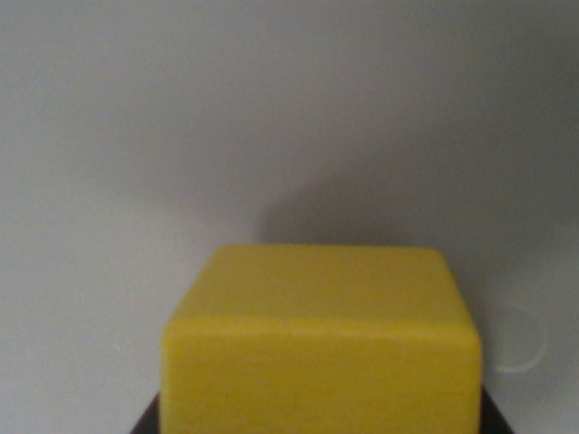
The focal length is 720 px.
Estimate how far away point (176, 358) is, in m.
0.097
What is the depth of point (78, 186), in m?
0.148
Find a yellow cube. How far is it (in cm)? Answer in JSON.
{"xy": [290, 339], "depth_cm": 9.7}
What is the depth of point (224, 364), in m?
0.097
